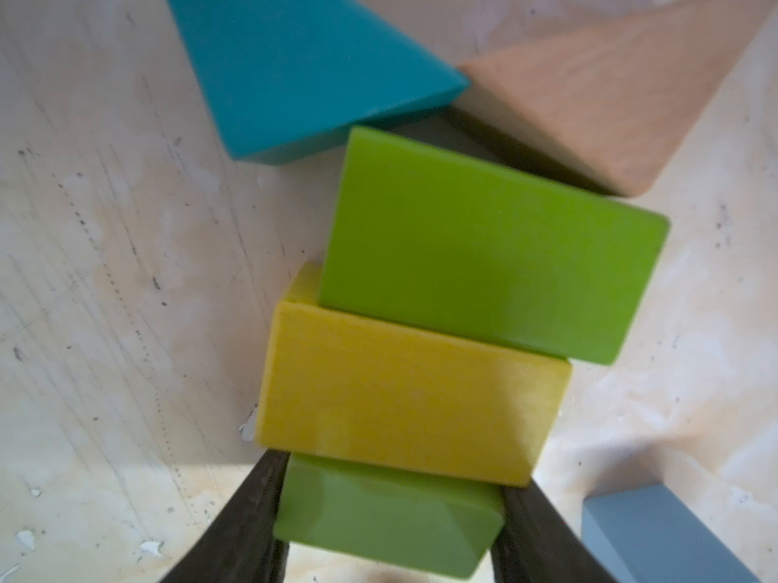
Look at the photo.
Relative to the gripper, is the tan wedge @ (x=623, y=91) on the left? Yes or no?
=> No.
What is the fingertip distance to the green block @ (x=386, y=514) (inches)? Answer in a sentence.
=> The gap from the gripper tips to the green block @ (x=386, y=514) is around 1.0 inches.
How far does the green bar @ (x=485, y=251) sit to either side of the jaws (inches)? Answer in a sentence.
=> Taken left-right from the claw, the green bar @ (x=485, y=251) is located 0.7 inches to the right.
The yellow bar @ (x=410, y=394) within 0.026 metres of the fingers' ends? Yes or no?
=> No.
